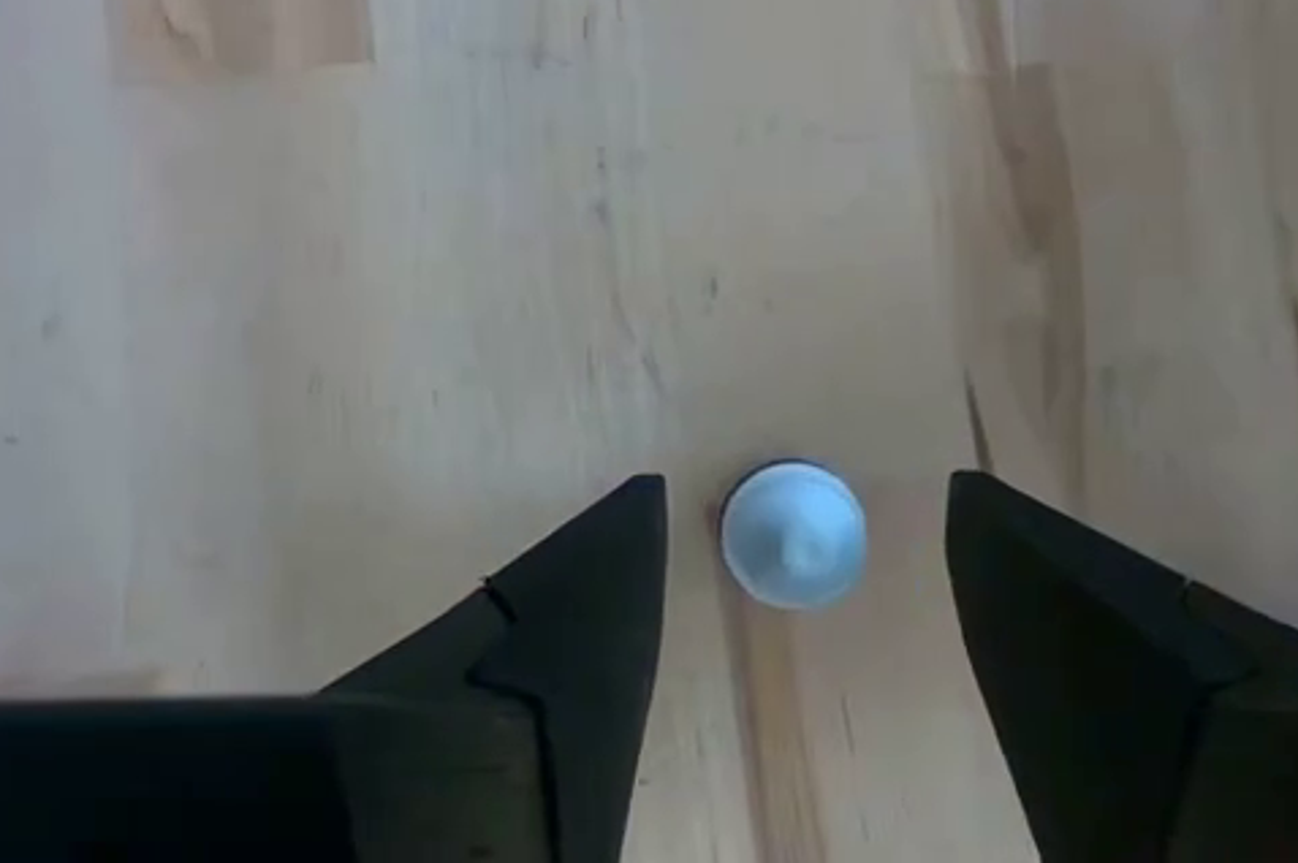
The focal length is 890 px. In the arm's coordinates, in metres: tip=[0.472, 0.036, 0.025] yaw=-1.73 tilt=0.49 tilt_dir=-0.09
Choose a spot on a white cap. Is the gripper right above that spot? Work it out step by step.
White cap: at (791, 508)
Going straight down, the gripper lands at: (824, 518)
Gap right in the image ~ -0.005 m
Gap up in the image ~ 0.001 m
Image right, in the arm's axes = (cos(yaw), sin(yaw)) = (cos(-1.73), sin(-1.73)) = (-0.159, -0.987)
Image up, in the arm's axes = (-sin(yaw), cos(yaw)) = (0.987, -0.159)
Move = gap right * image right + gap up * image up = -0.005 * (-0.159, -0.987) + 0.001 * (0.987, -0.159) = (0.002, 0.005) m
New position = tip + move = (0.472, 0.036) + (0.002, 0.005) = (0.474, 0.041) m
Distance to move = sqrt(0.002**2 + 0.005**2) = 0.005 m
Lined up (within 0.02 m)? 0.005 < 0.02, so yes
